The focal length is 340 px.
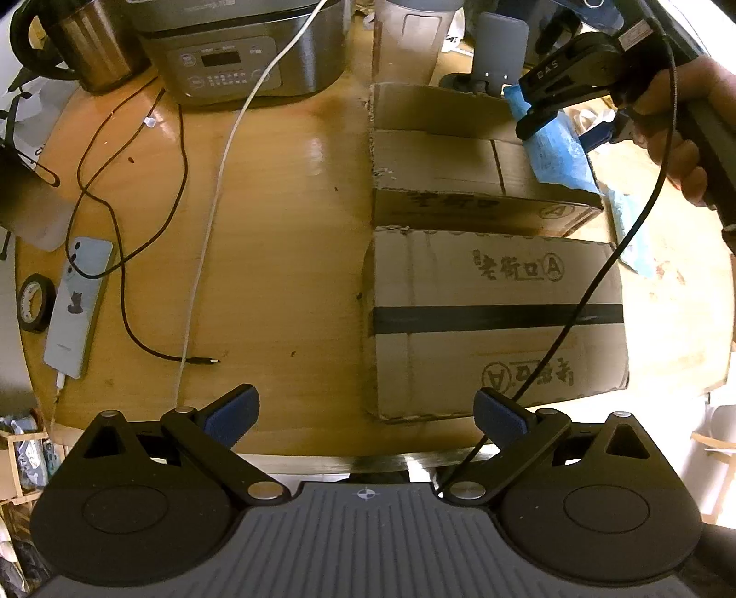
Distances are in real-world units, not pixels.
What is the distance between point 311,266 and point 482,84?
297 millimetres

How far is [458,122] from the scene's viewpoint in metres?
0.339

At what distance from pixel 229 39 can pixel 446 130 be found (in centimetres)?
25.9

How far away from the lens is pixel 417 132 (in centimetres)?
35.8

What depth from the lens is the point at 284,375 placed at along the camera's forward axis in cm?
30.2

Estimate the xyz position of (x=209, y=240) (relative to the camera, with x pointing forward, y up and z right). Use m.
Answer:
(0.322, 0.070, -0.160)

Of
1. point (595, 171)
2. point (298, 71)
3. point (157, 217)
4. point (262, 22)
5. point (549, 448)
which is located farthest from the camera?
point (595, 171)

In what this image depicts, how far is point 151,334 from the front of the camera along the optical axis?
29.9 cm

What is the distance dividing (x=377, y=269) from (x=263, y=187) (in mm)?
185

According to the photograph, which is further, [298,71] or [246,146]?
[246,146]

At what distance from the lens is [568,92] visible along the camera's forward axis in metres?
0.178

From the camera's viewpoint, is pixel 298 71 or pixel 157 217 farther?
pixel 157 217

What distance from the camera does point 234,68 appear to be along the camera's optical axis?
0.861 ft

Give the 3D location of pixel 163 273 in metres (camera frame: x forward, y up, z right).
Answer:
(0.312, 0.037, -0.210)

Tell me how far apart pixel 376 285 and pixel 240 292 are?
15.1cm

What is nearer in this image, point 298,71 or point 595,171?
point 298,71

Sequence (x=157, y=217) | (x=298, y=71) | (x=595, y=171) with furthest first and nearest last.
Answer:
(x=595, y=171)
(x=157, y=217)
(x=298, y=71)

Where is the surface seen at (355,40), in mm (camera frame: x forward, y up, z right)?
(398, 404, -13)

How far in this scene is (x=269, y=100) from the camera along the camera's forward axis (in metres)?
0.360

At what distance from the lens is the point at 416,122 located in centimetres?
34.3

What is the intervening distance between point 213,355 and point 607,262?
0.377 m

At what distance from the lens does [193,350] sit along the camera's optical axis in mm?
300

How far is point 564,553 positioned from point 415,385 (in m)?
0.182
